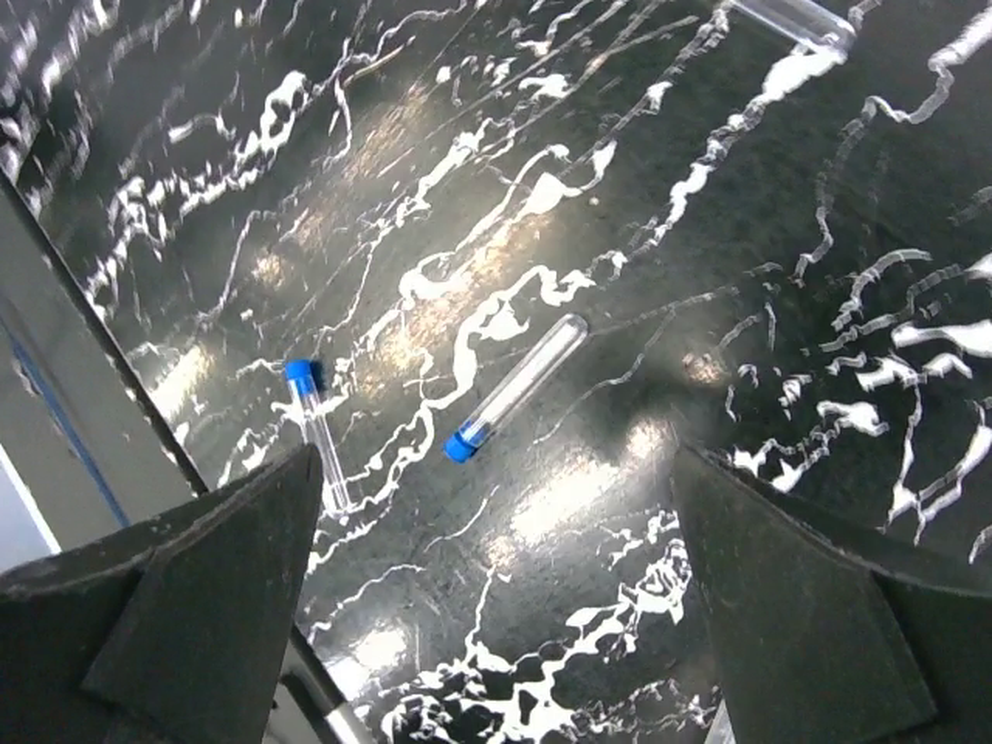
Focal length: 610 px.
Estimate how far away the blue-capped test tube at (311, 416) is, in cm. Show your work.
Physical span ~ 8.3 cm
Edges: (295, 359), (339, 511)
Span in pixels = sqrt((339 - 295)**2 + (511 - 359)**2) = 158 px
Depth = focal length * physical span / span in pixels = 610 * 8.3 / 158 = 32.0 cm
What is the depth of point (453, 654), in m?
0.300
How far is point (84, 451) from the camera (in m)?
0.388
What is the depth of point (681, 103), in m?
0.252
